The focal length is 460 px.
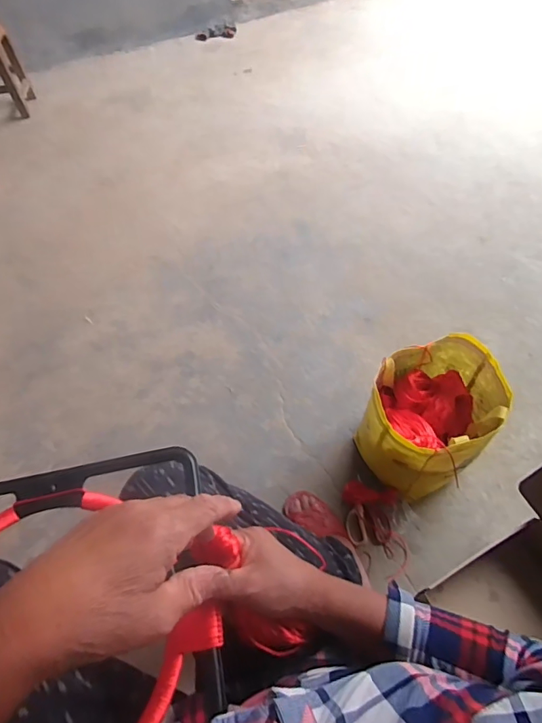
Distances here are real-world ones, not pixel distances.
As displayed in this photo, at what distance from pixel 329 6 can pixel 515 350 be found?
2112 mm

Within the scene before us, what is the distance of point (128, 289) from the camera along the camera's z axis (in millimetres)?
1287

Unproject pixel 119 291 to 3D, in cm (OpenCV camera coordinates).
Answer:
(-42.5, -19.6, 128.4)

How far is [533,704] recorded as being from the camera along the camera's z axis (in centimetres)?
26.5

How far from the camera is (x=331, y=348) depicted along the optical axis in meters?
1.174

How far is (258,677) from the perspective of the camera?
0.453 meters

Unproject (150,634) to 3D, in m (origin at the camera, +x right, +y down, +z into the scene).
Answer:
(-0.067, 0.153, 0.256)

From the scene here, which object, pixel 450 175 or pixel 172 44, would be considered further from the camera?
pixel 172 44

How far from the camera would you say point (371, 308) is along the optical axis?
1.243 metres

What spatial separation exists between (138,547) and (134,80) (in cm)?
228.2

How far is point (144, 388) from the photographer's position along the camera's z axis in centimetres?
113.1

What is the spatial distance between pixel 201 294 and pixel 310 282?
0.308 metres

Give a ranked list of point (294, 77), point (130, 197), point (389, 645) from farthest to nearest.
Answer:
point (294, 77), point (130, 197), point (389, 645)

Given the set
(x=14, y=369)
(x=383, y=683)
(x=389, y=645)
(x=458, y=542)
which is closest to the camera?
(x=383, y=683)

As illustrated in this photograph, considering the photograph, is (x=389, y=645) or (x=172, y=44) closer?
(x=389, y=645)

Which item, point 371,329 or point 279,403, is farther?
point 371,329

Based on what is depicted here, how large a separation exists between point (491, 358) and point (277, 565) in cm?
59.8

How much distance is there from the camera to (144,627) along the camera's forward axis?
0.833 ft

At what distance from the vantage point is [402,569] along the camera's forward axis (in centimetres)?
87.1

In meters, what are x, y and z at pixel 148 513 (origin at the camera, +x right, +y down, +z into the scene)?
(-0.076, 0.094, 0.284)

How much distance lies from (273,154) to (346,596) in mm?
1598

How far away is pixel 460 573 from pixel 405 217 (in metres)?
1.011

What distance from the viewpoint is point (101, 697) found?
0.462m
